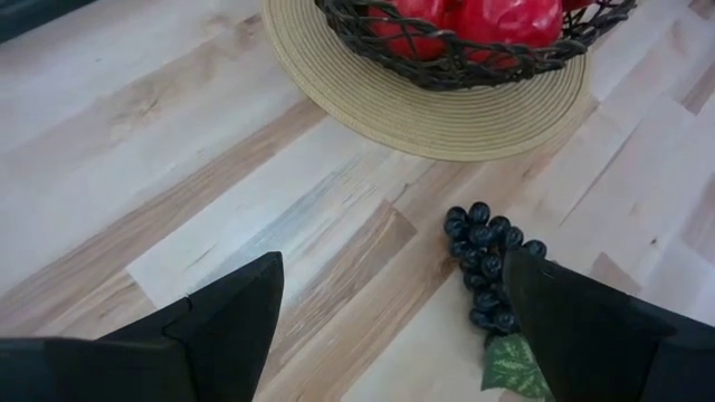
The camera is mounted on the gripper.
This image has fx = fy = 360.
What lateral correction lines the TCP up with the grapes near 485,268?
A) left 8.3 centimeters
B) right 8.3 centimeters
B
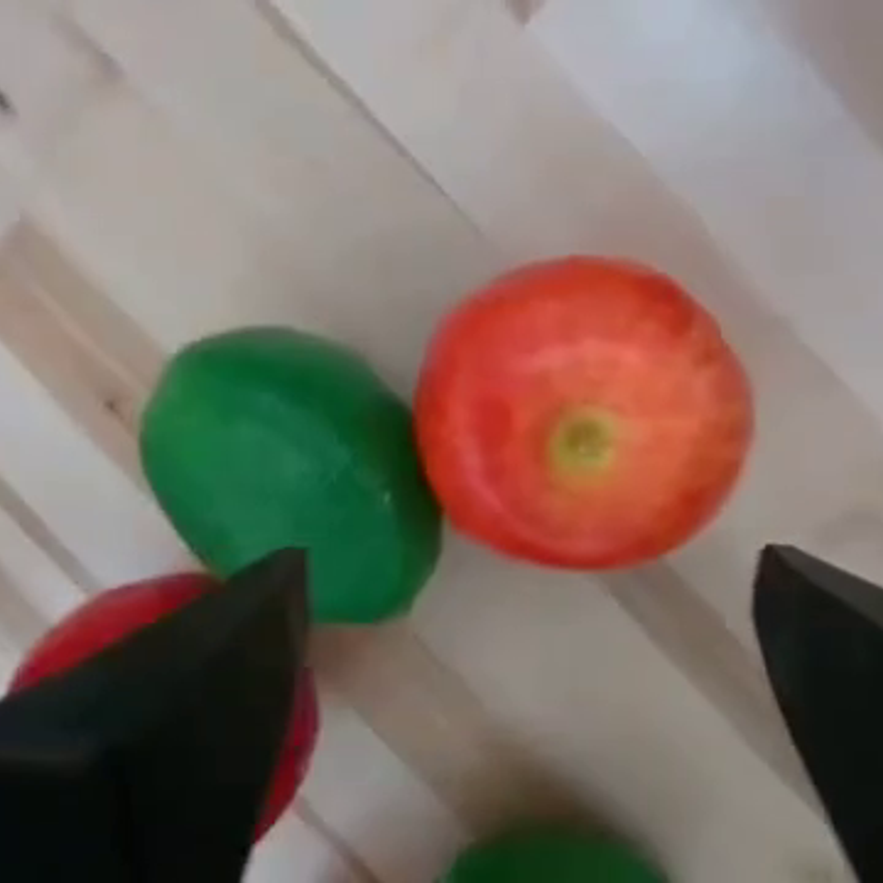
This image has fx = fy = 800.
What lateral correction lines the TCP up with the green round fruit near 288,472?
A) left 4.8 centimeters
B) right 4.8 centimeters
A
